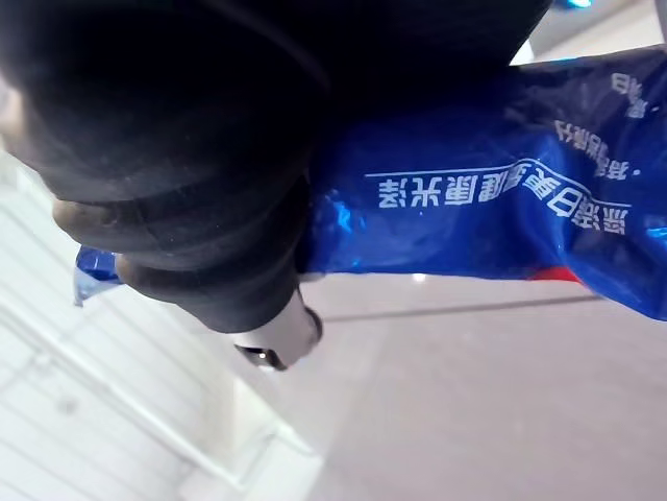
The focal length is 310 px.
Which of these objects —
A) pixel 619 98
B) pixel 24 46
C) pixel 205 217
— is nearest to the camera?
pixel 24 46

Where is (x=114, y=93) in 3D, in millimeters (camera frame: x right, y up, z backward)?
(-28, 23, -42)

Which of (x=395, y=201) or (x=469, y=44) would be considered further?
(x=395, y=201)

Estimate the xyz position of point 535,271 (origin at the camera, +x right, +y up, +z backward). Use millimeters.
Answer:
(66, -3, -99)

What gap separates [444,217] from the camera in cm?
8.9

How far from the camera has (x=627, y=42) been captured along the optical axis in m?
0.232

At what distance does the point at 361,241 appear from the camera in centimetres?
9.5

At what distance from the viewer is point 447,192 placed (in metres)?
0.086

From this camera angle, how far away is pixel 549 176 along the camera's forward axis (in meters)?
0.085

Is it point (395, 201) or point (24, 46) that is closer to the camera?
point (24, 46)

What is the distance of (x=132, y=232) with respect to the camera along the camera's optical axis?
0.199 feet

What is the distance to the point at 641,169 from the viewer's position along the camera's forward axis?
8.1cm

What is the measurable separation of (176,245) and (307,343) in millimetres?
63

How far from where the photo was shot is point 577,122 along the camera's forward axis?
0.084 m

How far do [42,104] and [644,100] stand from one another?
5.26 inches

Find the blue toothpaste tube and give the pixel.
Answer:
(499, 210)

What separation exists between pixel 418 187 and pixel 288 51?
0.049 m
